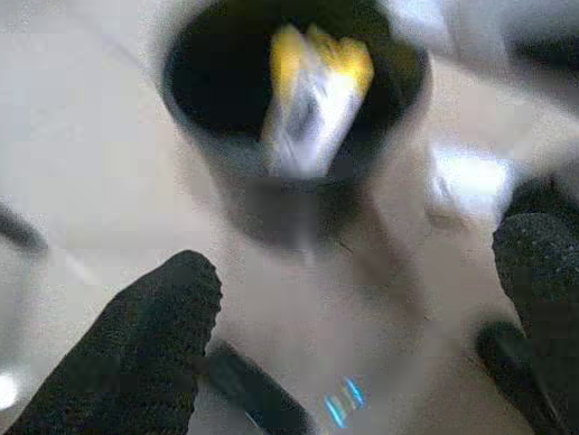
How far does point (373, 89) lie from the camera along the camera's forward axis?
51.9 centimetres

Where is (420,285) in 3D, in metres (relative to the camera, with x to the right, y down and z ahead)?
(0.176, 0.091, 0.595)

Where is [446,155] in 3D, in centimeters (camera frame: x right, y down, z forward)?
(23.4, -9.2, 66.3)

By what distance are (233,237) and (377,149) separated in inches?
11.46

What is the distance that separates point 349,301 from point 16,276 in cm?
42.8

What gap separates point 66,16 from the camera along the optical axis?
0.830 metres

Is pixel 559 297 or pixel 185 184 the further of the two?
pixel 185 184

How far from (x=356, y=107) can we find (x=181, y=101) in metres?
0.214

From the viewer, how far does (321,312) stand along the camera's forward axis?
0.583 metres

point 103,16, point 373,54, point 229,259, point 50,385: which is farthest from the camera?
point 103,16

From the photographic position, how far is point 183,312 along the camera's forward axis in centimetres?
8.3

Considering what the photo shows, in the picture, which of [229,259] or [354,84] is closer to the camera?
[354,84]

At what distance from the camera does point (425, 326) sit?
1.883ft

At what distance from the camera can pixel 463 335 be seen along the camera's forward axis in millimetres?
568

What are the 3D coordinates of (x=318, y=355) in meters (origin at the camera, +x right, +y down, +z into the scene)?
(0.037, 0.174, 0.561)

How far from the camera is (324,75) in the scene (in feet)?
1.641

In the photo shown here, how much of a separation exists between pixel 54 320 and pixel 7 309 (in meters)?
0.060

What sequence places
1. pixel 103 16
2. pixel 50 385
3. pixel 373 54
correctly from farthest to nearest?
pixel 103 16, pixel 373 54, pixel 50 385

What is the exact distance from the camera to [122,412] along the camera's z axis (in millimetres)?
63

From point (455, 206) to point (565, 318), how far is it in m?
0.600

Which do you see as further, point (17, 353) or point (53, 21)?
point (53, 21)

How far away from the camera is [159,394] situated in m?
0.071

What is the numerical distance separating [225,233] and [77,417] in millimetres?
567
